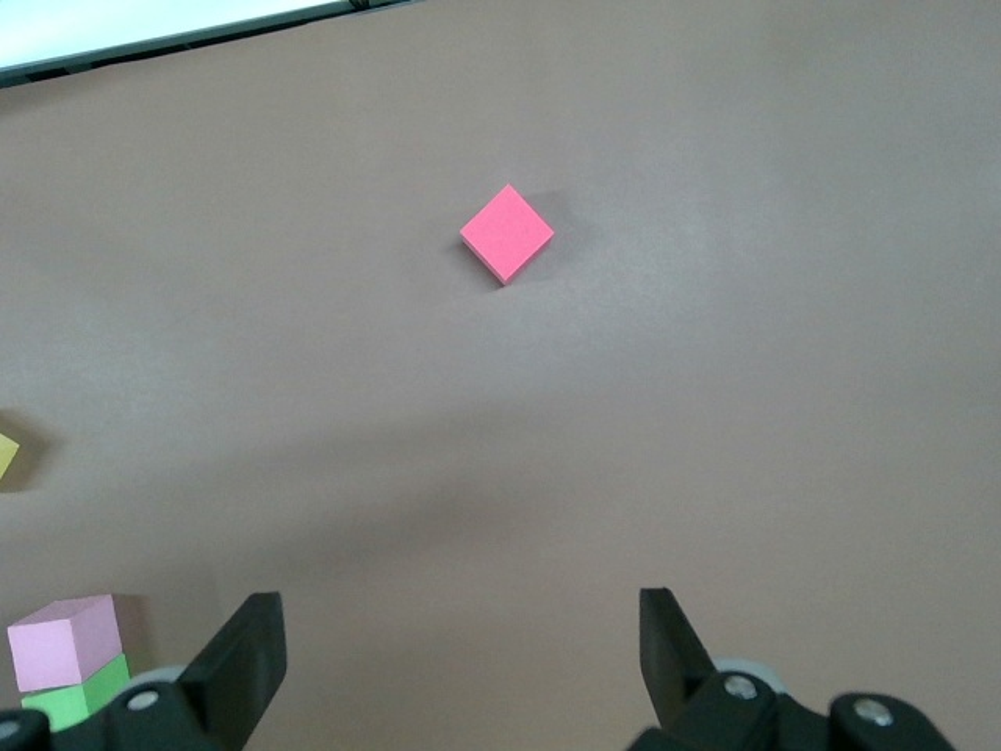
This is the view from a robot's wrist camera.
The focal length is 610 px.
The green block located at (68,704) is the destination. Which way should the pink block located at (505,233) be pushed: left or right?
left
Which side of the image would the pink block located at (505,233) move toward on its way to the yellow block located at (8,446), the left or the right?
left
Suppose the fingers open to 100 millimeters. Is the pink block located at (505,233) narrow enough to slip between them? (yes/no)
yes
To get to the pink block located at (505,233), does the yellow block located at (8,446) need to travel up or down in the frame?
up
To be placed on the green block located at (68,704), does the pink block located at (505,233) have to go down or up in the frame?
down
